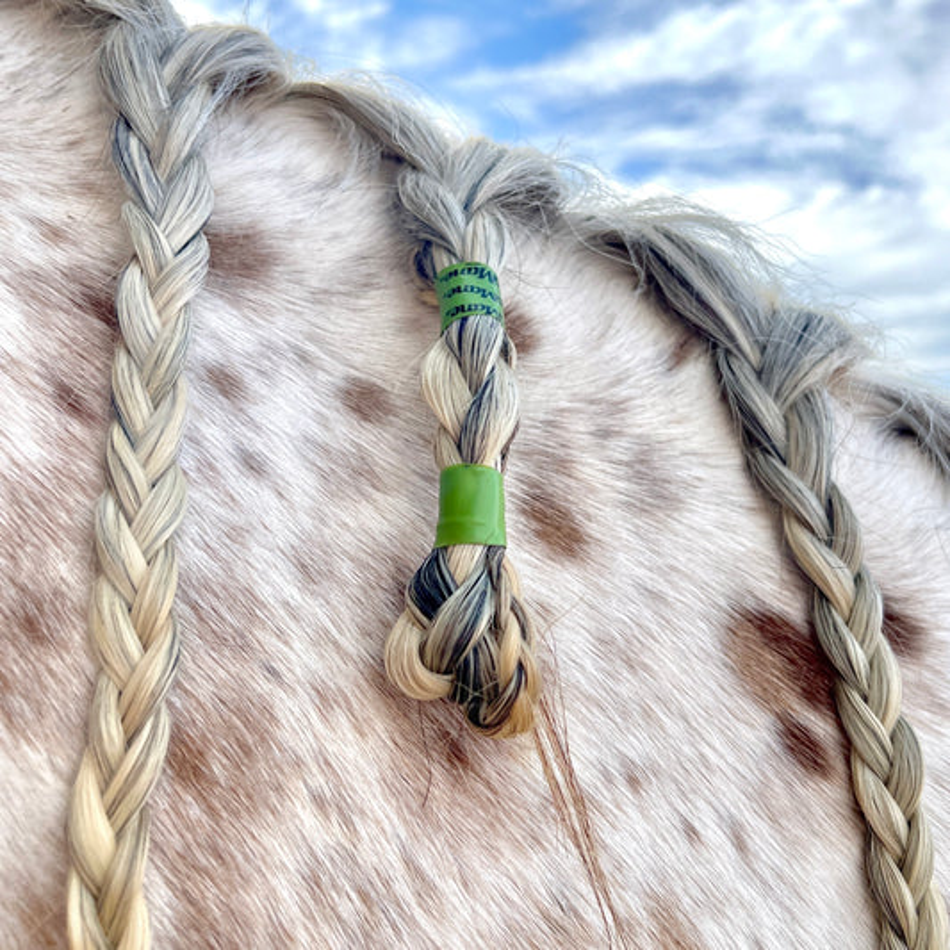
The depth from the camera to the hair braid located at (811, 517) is 18.0 in.
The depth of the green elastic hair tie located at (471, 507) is 15.5 in.
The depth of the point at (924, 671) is 18.4 in.
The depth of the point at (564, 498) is 17.4 in.
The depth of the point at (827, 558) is 17.8 in.
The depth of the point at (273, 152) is 18.9 in.
